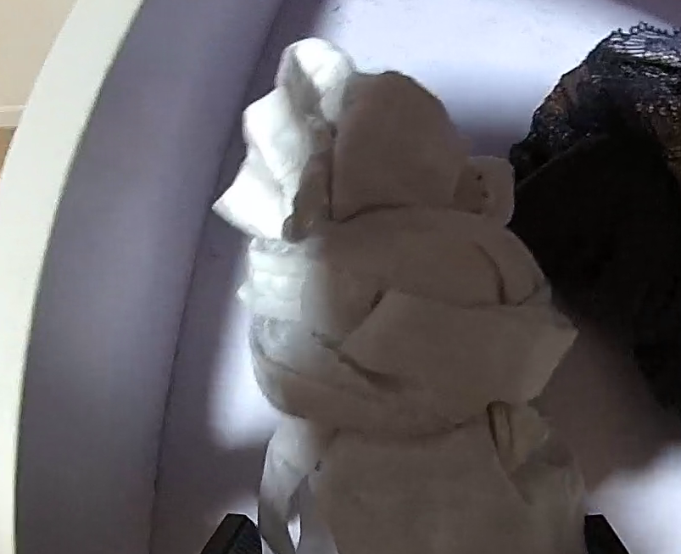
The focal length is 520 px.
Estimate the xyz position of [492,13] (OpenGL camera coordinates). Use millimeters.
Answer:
(50, 97, -164)

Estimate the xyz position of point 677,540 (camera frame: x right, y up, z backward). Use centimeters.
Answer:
(11.5, -8.7, -13.3)

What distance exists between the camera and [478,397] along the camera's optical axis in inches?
3.27

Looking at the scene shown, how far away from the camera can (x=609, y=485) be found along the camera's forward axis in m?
0.14

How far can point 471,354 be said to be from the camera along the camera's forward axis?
0.271 feet

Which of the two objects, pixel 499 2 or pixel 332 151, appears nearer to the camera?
pixel 332 151

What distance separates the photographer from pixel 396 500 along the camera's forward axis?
3.12 inches

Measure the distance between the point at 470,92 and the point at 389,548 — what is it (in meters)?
0.14

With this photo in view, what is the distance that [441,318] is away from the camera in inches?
3.24

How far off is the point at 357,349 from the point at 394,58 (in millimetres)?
116

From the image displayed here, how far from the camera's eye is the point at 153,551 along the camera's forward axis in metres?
0.14

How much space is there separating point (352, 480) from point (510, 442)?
2.8cm

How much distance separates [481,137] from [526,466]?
0.11 m

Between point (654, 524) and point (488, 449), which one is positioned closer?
point (488, 449)

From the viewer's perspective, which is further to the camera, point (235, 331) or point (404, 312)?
point (235, 331)

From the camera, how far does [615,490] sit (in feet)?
0.45

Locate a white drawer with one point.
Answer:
(26, 331)

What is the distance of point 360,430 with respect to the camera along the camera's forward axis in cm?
8.4
